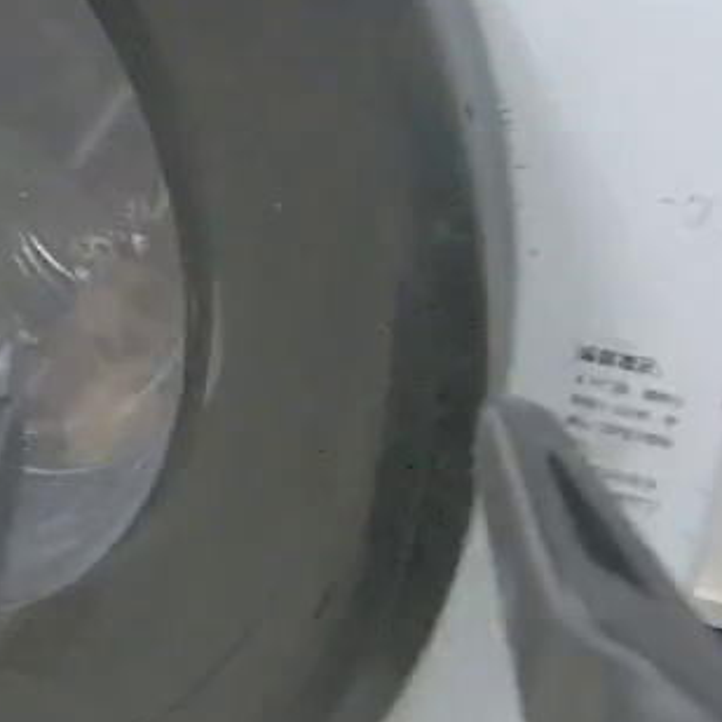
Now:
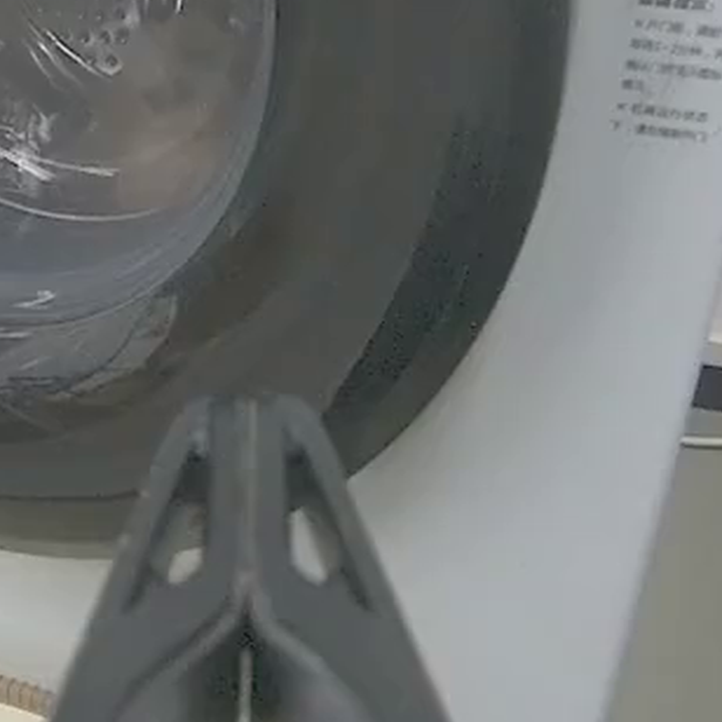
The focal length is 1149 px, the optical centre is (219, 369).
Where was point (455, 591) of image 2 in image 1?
out of view
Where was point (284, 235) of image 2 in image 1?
[184, 568]
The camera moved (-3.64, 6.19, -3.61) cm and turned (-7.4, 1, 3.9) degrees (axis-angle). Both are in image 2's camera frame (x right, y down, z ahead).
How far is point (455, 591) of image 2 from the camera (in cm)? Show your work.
Match in image 1: out of view, so can't triangulate
Estimated depth: about 49.9 cm
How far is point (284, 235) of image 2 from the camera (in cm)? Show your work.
Match in image 1: (184, 568)
Lens distortion: small
Without the rotation = (184, 568) rotated by (7.4, -1, -3.9) degrees = (173, 420)
Parallax in y = 420 - 235 = 185 px
Pixels from centre = 420 - 369 = 51 px
Depth = (focal length * move down - pixels from centre * move ahead) / parallax = (1149 * 6.19 - 51 * (-3.61)) / 185 = (7112.31 - (-184.11)) / 185 = 7296.42 / 185 = 39.4 cm
